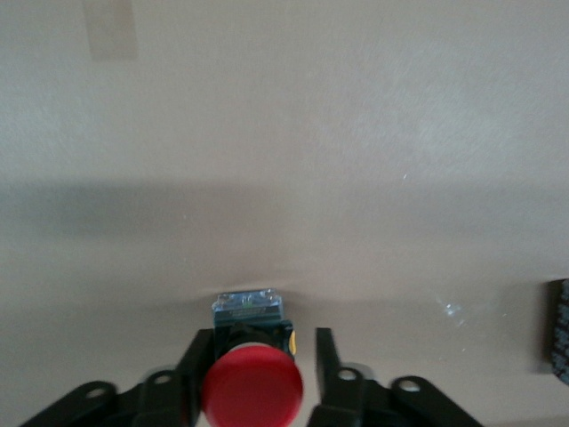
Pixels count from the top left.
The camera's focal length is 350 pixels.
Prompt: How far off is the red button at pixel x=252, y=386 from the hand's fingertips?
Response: around 3.6 centimeters

